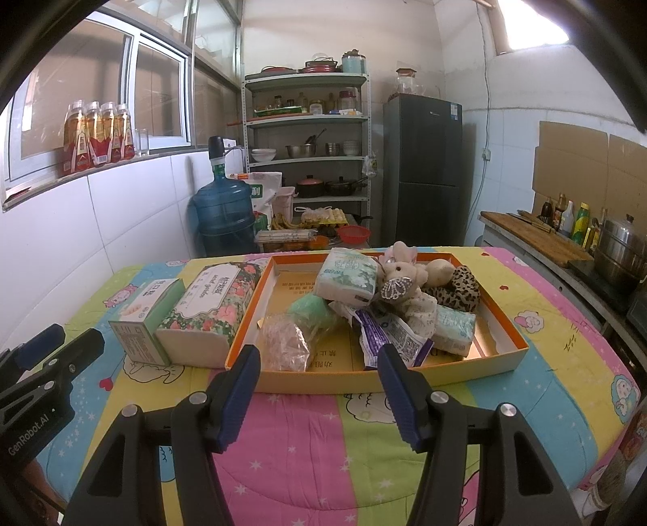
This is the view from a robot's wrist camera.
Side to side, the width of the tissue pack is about 5.7 cm.
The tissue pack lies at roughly 23.6 cm from the camera.
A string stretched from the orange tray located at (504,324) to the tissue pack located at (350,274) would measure 19.6 cm.
